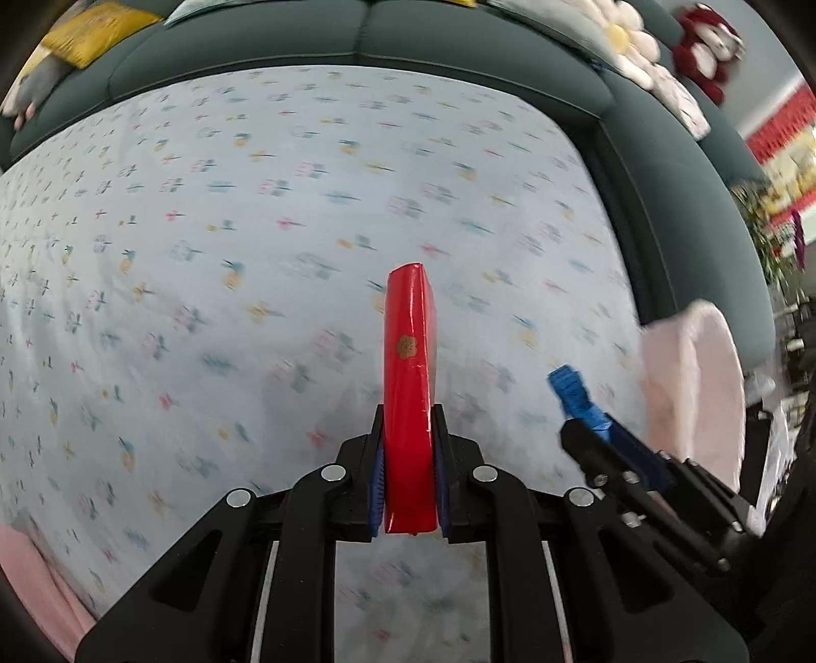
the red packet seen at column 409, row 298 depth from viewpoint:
10.2 cm
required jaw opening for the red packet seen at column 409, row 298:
1.6 cm
